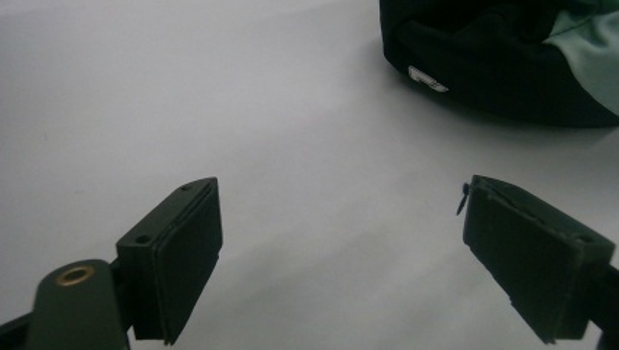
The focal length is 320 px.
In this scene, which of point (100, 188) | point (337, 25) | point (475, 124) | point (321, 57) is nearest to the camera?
point (100, 188)

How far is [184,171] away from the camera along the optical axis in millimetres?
147

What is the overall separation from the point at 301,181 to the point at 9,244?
4.70 inches

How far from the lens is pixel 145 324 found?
0.208ft

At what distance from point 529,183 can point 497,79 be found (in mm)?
52

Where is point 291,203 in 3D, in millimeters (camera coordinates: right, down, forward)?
(-8, 12, 140)

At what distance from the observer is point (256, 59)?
197 mm

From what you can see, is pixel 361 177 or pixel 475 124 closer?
pixel 361 177

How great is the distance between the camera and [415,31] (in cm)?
15.4

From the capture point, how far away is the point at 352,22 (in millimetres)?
226

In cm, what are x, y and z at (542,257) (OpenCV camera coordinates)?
(4.9, 1.8, 6.7)

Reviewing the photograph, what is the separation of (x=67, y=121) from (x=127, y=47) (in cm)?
6.7

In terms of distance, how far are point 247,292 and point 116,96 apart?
0.133m

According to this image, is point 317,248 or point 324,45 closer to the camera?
point 317,248

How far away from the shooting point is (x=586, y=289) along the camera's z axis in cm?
6.1

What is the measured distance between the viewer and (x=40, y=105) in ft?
0.551

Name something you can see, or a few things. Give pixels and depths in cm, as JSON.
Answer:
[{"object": "black cloth", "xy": [482, 66], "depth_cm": 14.4}]

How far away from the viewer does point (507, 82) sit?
145 millimetres
